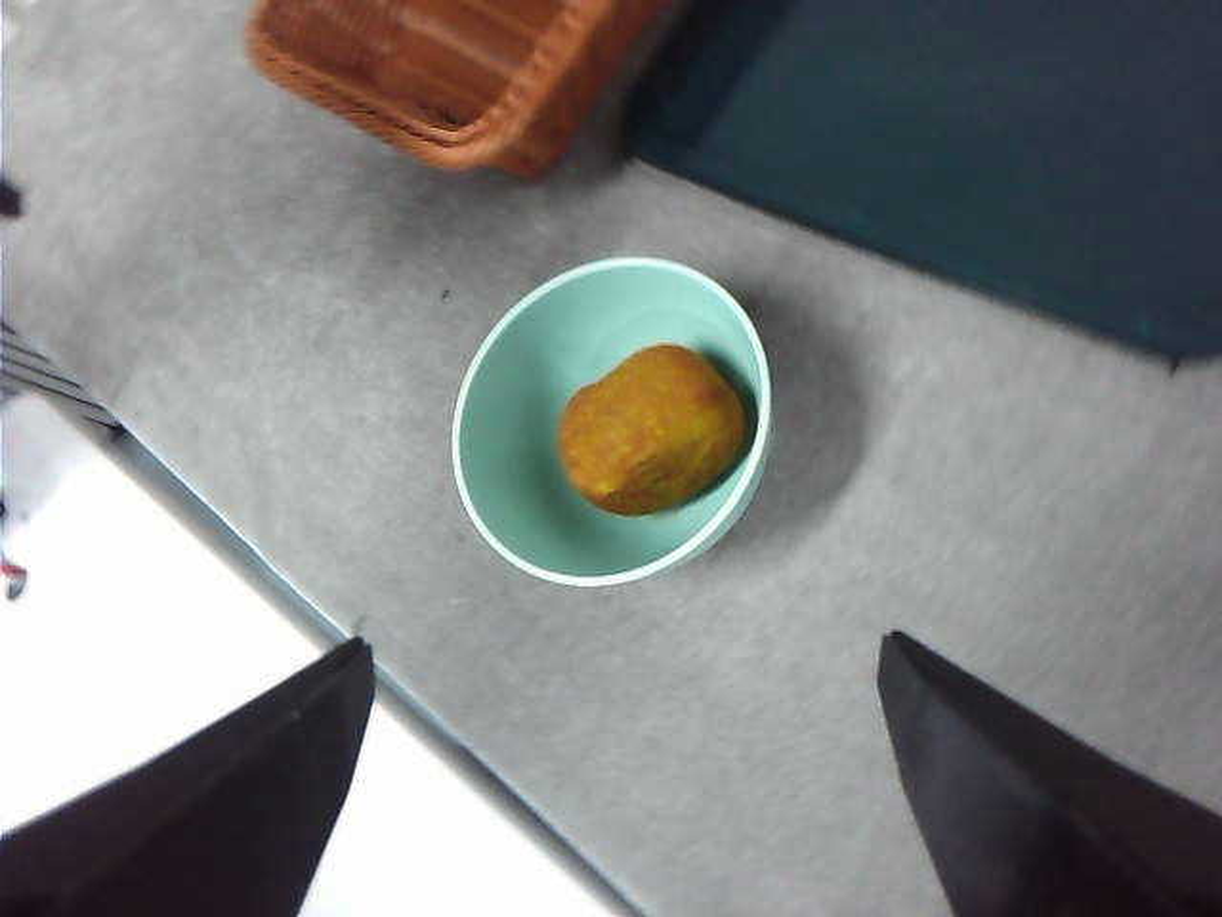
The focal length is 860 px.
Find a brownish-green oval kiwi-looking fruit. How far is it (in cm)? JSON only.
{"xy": [655, 430], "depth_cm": 30.1}
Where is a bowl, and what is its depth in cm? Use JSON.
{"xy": [613, 306], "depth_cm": 33.3}
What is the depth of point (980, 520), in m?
0.294
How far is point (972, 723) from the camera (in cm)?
9.4
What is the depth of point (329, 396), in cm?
42.4
